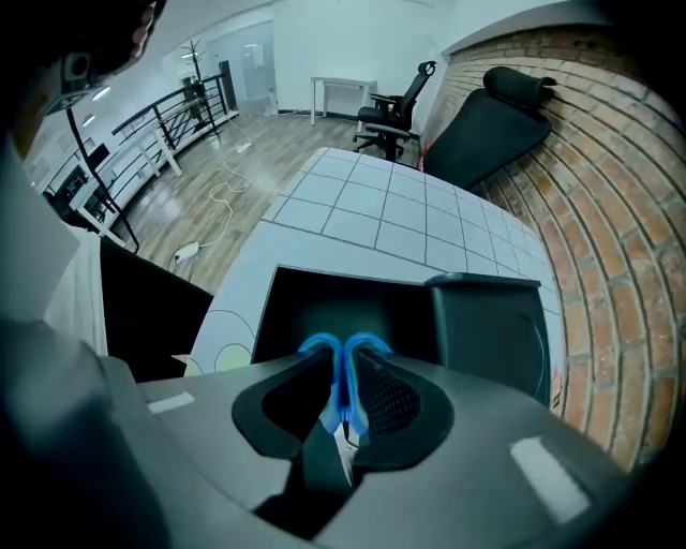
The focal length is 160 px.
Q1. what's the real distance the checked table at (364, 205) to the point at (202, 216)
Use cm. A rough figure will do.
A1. 162 cm

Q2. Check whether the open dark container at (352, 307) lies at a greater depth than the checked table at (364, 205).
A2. Nope

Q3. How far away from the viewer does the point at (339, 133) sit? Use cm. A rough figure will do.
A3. 193 cm

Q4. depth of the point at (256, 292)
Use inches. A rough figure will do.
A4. 6 in

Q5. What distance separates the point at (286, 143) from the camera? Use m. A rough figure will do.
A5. 1.73 m

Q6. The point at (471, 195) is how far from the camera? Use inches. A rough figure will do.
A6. 11 in

